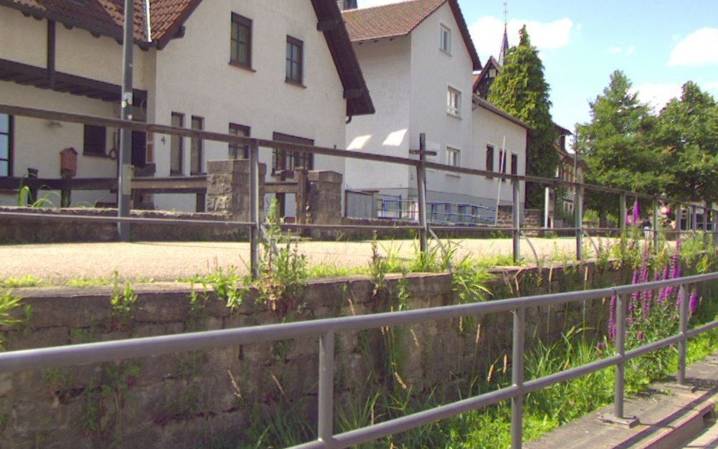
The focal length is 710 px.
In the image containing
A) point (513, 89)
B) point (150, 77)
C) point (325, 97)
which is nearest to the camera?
point (150, 77)

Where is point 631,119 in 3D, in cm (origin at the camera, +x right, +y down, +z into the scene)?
(2550, -965, 7314)

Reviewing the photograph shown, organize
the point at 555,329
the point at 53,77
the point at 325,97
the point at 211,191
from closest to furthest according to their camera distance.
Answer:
1. the point at 555,329
2. the point at 211,191
3. the point at 53,77
4. the point at 325,97

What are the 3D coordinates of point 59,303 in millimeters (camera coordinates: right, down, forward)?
(-1547, 393, 3495)

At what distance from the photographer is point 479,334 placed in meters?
6.53

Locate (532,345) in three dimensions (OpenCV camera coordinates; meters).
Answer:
(1.73, 1.18, 7.65)

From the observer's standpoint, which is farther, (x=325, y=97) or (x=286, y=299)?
(x=325, y=97)

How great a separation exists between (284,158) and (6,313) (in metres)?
16.9

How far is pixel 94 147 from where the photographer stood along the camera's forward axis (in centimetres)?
1553

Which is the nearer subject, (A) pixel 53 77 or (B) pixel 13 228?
(B) pixel 13 228

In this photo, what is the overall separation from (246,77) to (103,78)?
4676 mm

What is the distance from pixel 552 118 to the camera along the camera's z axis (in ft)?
160

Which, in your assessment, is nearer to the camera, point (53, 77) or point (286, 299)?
point (286, 299)

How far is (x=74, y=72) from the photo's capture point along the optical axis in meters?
13.5

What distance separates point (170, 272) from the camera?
4.66 m

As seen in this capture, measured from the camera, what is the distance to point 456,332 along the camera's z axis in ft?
20.8

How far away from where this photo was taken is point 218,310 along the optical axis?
14.0 feet

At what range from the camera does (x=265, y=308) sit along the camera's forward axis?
179 inches

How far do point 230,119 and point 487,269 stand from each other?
12.4 meters

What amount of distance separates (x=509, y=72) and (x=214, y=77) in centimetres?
3598

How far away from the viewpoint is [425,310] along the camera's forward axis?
5.96m

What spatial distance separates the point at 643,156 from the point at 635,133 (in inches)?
99.8

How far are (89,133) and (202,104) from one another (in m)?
2.75
